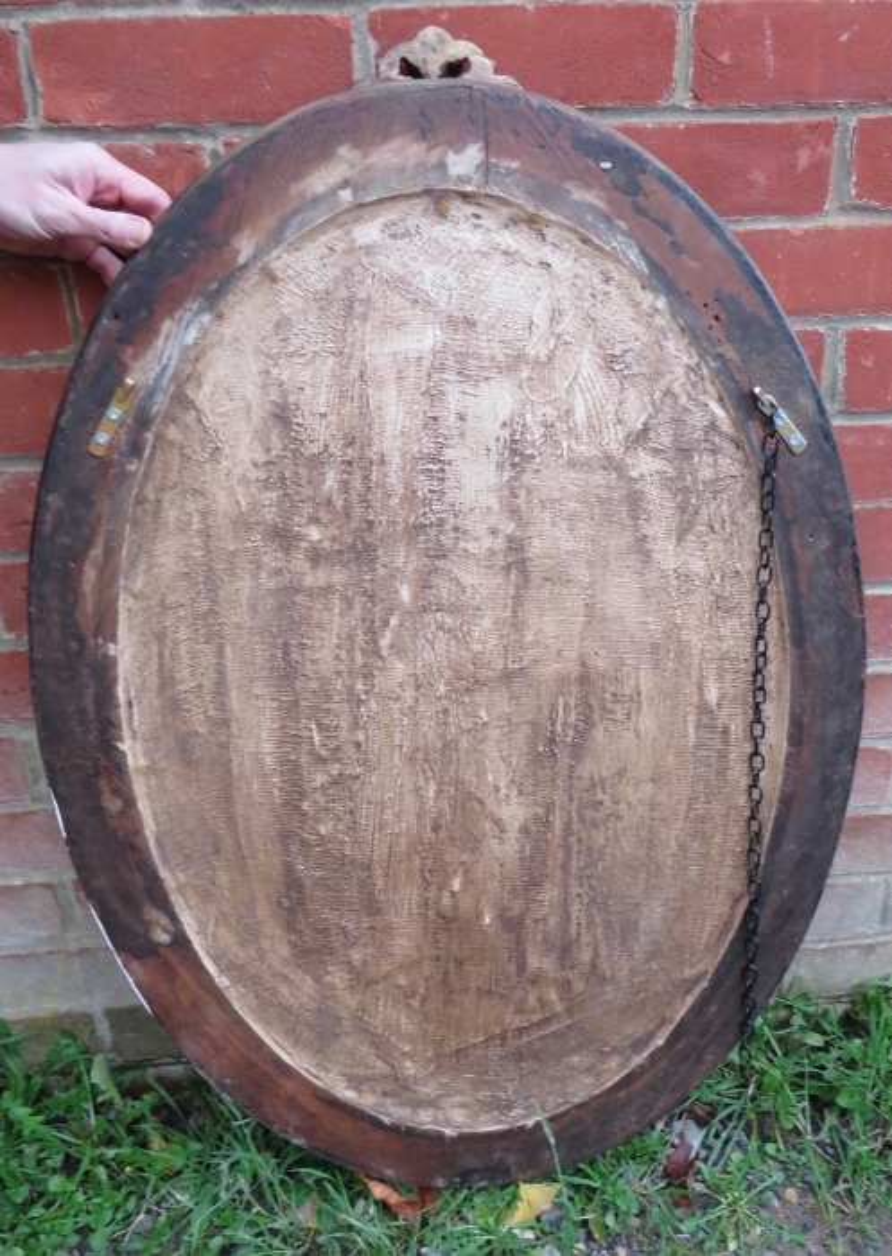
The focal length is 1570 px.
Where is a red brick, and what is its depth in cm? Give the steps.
Location: (189, 65)
Opposite edges: (38, 76), (350, 58)
Apparent size = sqrt((350 - 38)^2 + (76 - 58)^2) = 313 px
Physical size ≈ 21.0 cm
Distance from the camera = focal length * physical size / apparent size = 1570 * 21.0 / 313 = 105.3 cm
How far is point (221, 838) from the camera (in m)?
1.111
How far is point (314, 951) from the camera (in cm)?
114.0
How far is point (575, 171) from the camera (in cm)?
100.7
